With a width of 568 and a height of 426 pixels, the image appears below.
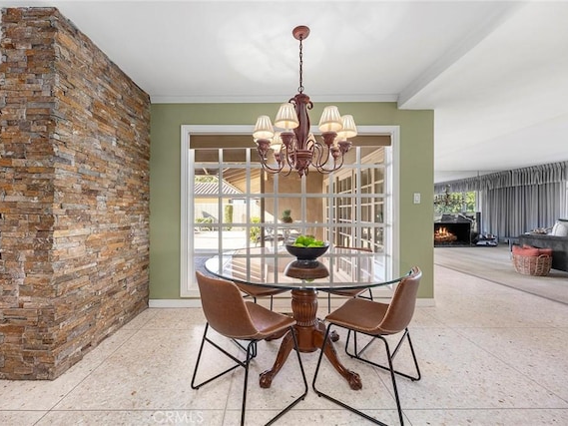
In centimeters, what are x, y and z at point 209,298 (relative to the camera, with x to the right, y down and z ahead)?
(-40, 46, 139)

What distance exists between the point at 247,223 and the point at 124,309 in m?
1.44

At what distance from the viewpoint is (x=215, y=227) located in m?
3.05

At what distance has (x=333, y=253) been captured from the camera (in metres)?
2.31

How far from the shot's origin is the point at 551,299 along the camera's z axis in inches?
123

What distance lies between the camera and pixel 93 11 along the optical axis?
1.71 metres

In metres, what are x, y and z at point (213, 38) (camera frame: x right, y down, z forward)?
(-0.54, -1.31, 1.96)

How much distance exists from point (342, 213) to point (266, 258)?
1436 mm

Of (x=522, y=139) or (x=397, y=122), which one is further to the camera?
(x=522, y=139)

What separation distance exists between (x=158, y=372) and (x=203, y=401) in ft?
1.48

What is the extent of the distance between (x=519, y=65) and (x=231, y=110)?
2663 millimetres

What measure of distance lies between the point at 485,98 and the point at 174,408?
3.86 meters

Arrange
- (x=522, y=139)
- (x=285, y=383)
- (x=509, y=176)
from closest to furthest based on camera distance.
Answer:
(x=285, y=383)
(x=522, y=139)
(x=509, y=176)

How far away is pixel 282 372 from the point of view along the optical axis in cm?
173

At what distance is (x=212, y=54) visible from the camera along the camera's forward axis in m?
2.15

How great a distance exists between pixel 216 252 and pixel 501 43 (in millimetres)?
3099

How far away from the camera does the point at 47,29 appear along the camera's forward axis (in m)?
1.68

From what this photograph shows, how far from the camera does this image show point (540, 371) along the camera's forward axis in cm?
174

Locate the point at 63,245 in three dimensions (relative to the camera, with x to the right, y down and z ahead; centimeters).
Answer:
(-144, 22, 169)

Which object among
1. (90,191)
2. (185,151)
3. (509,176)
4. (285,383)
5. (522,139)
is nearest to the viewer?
(285,383)

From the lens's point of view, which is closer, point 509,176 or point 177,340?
point 177,340

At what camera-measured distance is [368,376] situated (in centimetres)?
168

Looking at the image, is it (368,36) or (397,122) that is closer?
(368,36)
